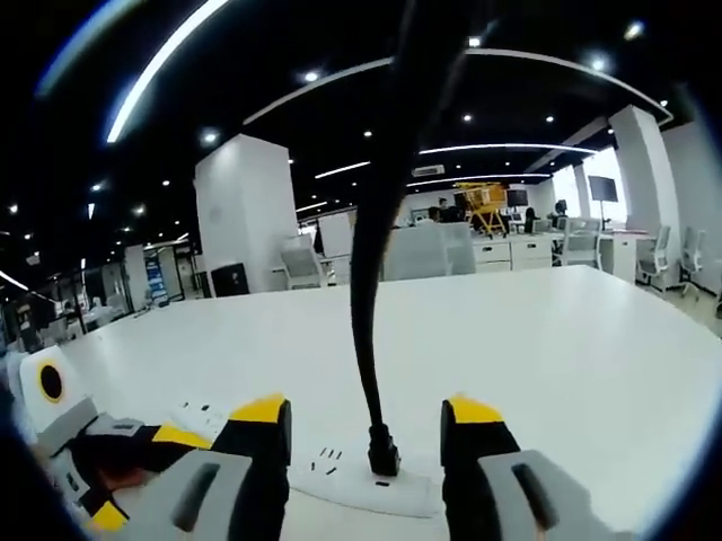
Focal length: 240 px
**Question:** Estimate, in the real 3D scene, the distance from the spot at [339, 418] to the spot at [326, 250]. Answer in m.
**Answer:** 2.15

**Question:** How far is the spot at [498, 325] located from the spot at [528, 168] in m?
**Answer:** 6.93

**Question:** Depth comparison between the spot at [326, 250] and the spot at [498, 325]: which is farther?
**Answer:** spot at [326, 250]

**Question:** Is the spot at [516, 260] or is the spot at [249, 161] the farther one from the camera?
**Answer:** spot at [249, 161]

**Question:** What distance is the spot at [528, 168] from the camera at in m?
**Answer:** 4.71

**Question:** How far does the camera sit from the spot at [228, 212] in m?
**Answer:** 2.50

